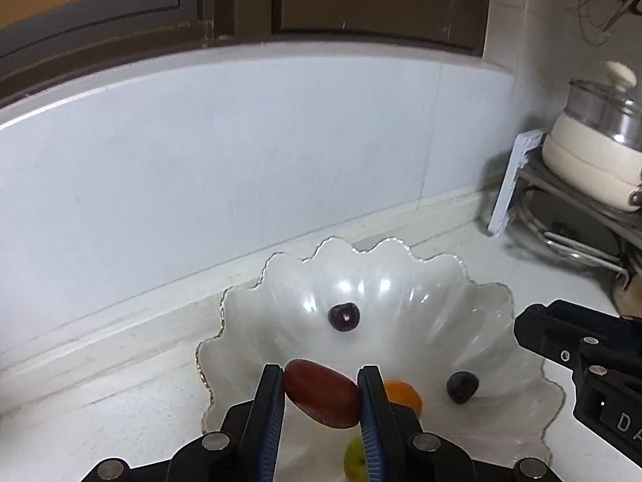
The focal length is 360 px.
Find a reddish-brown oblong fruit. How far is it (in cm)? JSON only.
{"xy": [329, 397], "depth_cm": 11.3}
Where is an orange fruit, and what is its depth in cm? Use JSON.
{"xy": [399, 392], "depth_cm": 25.5}
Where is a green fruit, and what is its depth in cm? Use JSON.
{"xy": [354, 457], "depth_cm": 21.5}
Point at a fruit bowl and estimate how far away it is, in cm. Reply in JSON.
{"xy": [428, 324], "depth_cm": 34.1}
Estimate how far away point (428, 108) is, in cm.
35.7
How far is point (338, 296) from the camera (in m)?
0.348
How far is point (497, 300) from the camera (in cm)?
30.7
